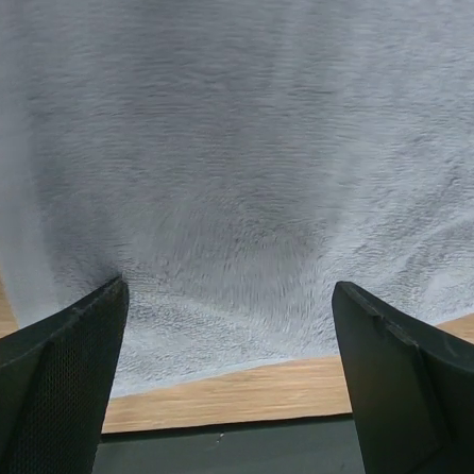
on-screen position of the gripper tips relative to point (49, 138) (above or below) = below
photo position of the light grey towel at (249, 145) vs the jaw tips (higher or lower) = higher
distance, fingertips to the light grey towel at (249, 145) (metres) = 0.05
